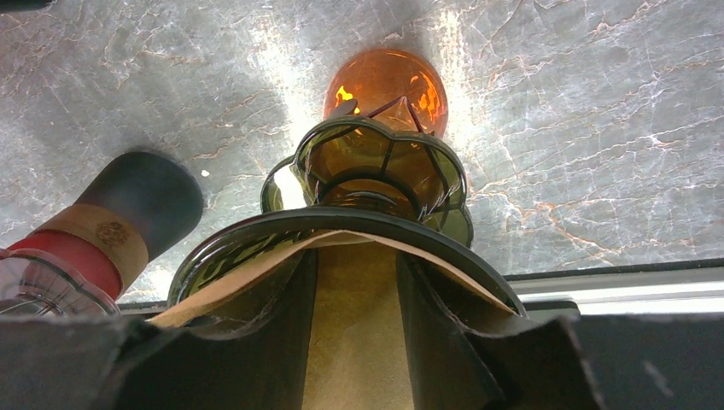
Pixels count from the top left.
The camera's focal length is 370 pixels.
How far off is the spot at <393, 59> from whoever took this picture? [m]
0.246 m.
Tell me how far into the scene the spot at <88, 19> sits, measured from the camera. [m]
0.264 m.
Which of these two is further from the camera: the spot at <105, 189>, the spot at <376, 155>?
The spot at <105, 189>.
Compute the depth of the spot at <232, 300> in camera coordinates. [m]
0.084 m.
